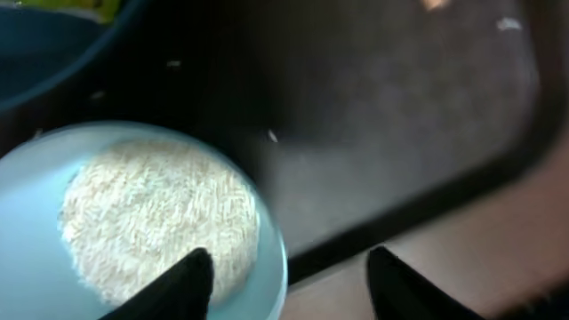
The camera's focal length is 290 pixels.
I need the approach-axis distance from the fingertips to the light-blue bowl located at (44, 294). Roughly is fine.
About 0.02 m

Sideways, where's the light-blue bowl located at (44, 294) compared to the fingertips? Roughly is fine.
Left 0.11 m

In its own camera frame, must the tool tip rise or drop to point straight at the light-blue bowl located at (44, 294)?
Down

